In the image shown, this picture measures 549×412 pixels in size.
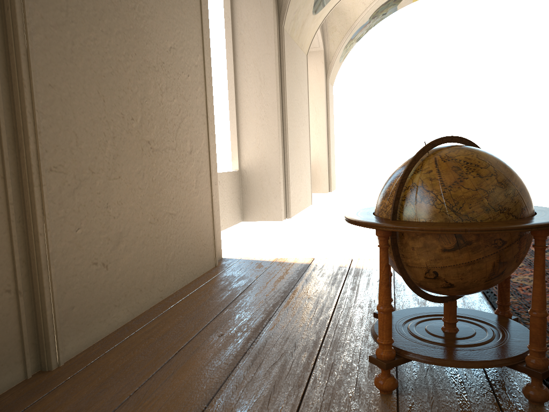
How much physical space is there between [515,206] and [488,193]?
168mm

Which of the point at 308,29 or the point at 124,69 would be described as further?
the point at 308,29

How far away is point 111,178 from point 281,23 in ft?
24.9

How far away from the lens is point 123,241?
13.4ft

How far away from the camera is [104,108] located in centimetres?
382

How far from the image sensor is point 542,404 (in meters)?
2.51

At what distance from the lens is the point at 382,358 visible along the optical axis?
105 inches

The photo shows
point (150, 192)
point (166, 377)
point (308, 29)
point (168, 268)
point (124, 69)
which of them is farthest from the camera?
point (308, 29)

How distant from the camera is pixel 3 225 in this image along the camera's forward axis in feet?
9.60

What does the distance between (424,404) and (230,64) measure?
8876mm

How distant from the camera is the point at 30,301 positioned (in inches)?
123

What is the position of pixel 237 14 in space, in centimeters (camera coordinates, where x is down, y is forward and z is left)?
(-426, 1008, 79)

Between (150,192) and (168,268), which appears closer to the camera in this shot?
(150,192)

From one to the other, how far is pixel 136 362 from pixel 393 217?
1.99m

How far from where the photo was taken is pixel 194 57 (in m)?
5.60

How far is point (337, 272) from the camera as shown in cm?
556

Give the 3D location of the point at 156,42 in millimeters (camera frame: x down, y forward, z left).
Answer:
(-1709, 4702, 1164)

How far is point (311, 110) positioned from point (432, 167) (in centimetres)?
1558

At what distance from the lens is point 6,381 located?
2930 millimetres

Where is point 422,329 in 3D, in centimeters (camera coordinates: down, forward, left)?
(72, 303, -95)

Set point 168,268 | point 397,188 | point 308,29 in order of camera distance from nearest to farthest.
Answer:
point 397,188 < point 168,268 < point 308,29

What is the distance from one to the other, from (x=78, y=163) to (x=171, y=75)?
1899 millimetres

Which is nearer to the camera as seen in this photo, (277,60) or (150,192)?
(150,192)
